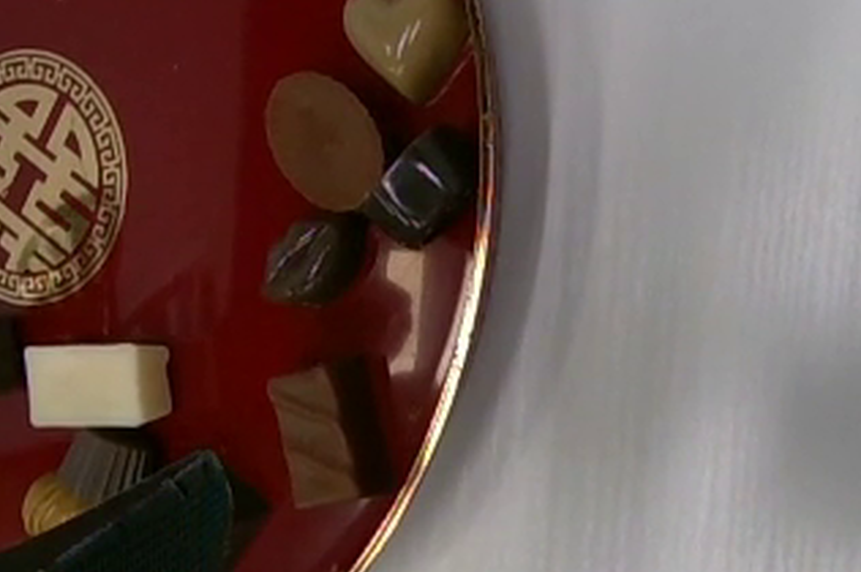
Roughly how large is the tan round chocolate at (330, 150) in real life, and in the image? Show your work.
Actual size: about 3.5 cm
Edge pixels: (283, 79), (364, 200)
Size in pixels = sqrt((364 - 283)^2 + (200 - 79)^2) = 146 px
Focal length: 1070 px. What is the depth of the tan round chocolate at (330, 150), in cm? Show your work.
Depth = focal length * actual size / size in pixels = 1070 * 3.5 / 146 = 25.7 cm
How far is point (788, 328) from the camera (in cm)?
23.1
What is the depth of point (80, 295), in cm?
29.1
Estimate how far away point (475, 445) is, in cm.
25.9
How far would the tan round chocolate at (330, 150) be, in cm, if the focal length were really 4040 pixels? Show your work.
Depth = focal length * actual size / size in pixels = 4040 * 3.5 / 146 = 96.8 cm
